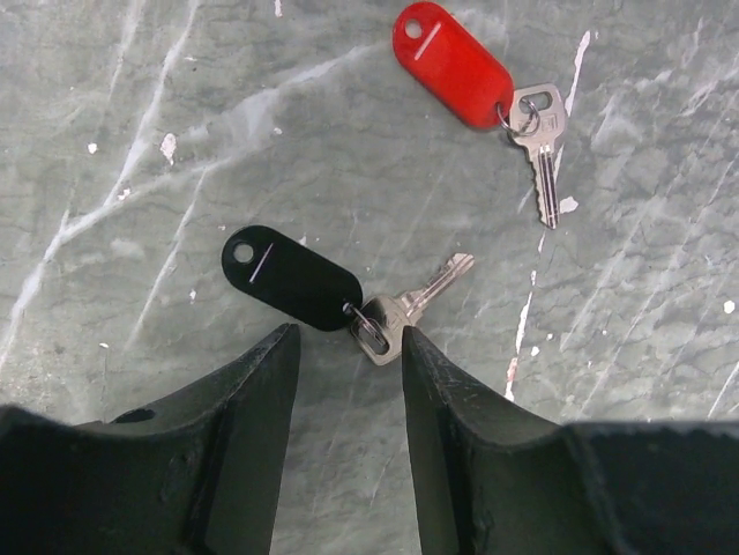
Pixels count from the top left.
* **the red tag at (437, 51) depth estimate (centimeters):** 14.6
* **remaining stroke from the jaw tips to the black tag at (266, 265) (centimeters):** 1.5
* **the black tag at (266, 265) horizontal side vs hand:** left
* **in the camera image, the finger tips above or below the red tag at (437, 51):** below
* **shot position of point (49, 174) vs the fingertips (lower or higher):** higher
